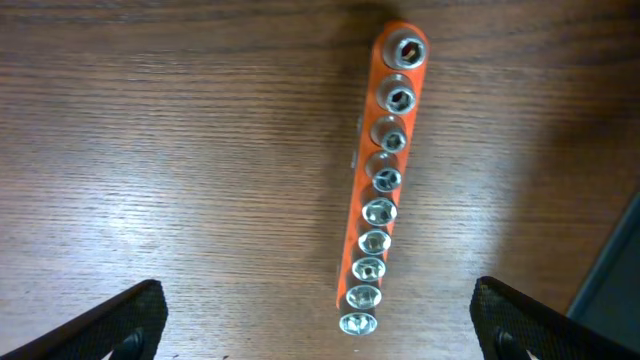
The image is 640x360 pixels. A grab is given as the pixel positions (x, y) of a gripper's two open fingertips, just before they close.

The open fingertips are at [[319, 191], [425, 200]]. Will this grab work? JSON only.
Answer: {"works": true}

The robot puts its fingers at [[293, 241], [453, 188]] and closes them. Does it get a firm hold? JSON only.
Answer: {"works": true}

